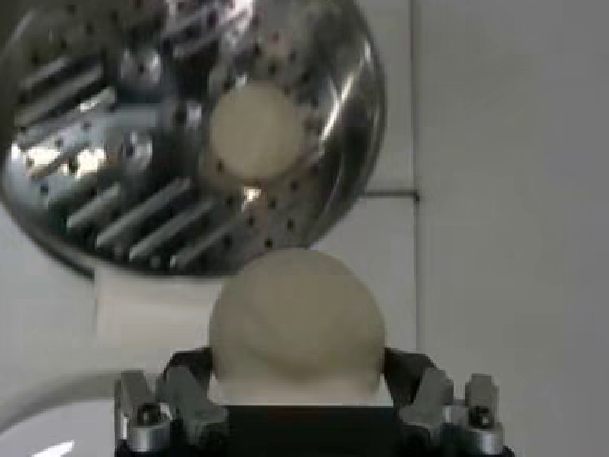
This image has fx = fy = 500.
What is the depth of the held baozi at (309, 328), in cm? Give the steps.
True size ≈ 7.9 cm
Opposite edges: (209, 328), (384, 328)
Size in the image = 384 - 209 = 175 px
Distance = focal length · true size / size in the image = 500 · 7.9 / 175 = 22.6 cm
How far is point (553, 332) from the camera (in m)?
0.623
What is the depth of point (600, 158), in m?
0.719
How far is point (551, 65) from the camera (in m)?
0.739
